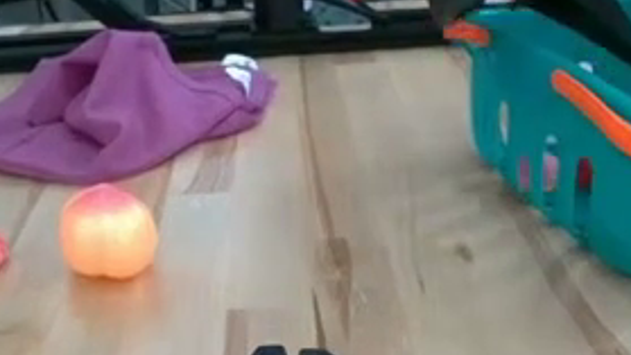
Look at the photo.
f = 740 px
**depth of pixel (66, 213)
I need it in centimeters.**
38.0

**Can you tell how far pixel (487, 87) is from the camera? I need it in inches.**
17.5

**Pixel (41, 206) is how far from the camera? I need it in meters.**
0.467

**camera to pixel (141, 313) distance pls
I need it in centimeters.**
36.2

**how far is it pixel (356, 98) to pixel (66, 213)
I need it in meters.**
0.308

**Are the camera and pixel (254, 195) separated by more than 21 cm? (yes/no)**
yes

